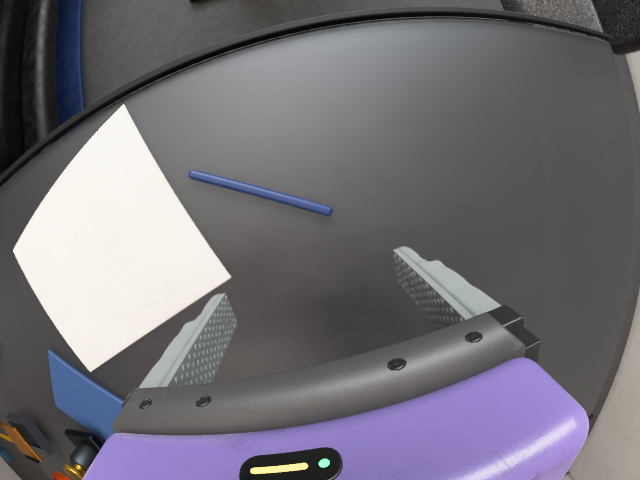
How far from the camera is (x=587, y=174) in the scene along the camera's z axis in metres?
0.343

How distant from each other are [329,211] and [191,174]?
170 mm

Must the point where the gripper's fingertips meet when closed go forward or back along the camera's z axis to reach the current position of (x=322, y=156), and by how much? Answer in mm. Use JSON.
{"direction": "forward", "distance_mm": 145}

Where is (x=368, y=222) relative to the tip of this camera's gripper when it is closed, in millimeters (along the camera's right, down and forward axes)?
(64, -53, 164)

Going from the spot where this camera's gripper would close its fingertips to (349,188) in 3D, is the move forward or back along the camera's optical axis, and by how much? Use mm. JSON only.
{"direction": "forward", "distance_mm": 154}

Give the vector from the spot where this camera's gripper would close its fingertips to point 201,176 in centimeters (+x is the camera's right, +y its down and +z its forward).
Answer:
(-13.4, -10.6, 13.3)

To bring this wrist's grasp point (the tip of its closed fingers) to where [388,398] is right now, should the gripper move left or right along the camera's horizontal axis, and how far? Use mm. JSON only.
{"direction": "right", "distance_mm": 19}

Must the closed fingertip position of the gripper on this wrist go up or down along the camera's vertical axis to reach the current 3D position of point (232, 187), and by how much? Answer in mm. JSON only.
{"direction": "up", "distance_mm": 92}

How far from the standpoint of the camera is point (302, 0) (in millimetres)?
896

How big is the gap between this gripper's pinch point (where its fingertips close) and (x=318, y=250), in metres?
0.170

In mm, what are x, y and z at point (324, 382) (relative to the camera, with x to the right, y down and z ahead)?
(1, 34, 63)

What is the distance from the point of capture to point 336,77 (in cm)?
30.7

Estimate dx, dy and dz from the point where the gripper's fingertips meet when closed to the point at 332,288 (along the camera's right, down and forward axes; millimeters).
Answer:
(21, 30, 181)

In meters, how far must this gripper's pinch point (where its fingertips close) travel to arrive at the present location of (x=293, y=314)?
0.201

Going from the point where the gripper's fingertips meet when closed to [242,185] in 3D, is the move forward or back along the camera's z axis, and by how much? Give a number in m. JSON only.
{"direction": "forward", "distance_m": 0.139}

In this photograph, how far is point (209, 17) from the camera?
0.892 m

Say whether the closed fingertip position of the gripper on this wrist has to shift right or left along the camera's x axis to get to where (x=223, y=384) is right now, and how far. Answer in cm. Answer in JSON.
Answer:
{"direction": "left", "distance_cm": 2.1}

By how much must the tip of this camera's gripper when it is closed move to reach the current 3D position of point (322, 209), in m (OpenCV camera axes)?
(0.008, -0.066, 0.148)
